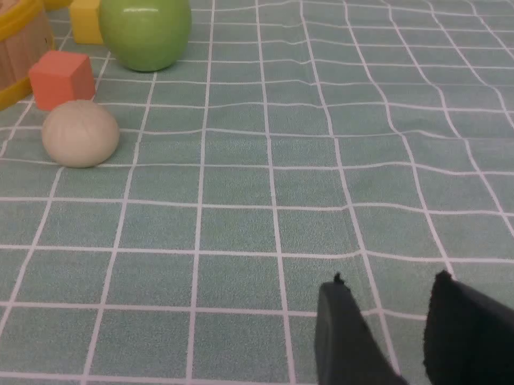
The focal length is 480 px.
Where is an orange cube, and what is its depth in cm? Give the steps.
Pixel: (62, 82)
Opposite edges: (31, 85), (91, 70)
Size in pixels = sqrt((91 - 31)^2 + (85 - 70)^2) = 62 px
Real size ≈ 4.8 cm
Distance = focal length * real size / size in pixels = 480 * 4.8 / 62 = 37.2 cm
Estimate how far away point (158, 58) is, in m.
0.422
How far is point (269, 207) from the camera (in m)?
0.312
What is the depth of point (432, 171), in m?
0.335
